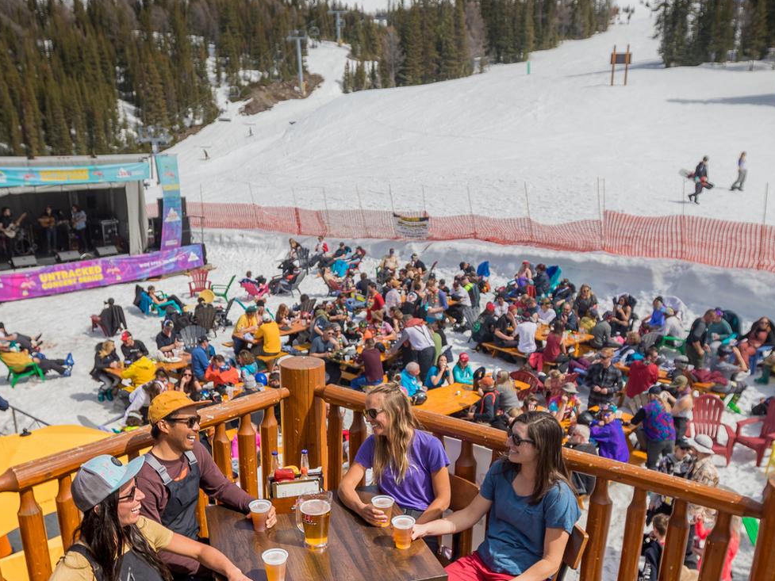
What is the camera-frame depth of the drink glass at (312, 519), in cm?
293.9
